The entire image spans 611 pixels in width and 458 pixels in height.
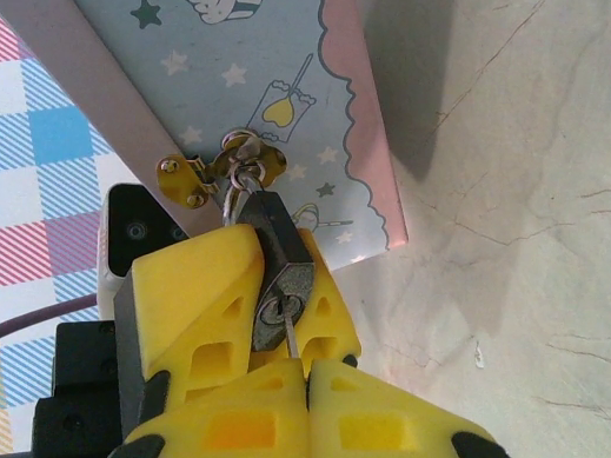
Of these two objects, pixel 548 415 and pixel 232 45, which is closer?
pixel 232 45

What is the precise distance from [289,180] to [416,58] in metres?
0.07

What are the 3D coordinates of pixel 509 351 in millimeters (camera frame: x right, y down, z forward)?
(69, 41, 158)

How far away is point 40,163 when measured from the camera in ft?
2.30

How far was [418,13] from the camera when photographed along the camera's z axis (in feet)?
0.55

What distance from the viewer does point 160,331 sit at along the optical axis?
0.337 ft

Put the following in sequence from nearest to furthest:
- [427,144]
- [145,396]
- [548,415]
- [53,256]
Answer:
[145,396] < [548,415] < [427,144] < [53,256]

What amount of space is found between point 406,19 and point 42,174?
68.7 centimetres

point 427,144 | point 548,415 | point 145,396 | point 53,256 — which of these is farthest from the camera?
point 53,256

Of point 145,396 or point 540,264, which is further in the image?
point 540,264

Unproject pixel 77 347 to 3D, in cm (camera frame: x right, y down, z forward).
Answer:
(-7.6, 3.9, 15.3)

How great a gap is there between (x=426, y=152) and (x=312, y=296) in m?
0.10

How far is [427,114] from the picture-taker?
17.7cm

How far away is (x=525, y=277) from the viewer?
0.14 metres

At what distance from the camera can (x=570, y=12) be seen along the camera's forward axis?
0.10 metres

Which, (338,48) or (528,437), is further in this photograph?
(528,437)

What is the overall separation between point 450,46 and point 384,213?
0.06m

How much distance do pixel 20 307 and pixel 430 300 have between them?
676mm

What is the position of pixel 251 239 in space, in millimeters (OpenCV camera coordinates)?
(-13, 2, 113)

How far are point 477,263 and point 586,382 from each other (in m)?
0.05

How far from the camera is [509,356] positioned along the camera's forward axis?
0.519ft

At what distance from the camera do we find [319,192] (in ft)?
0.53

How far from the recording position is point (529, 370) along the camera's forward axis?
0.488ft
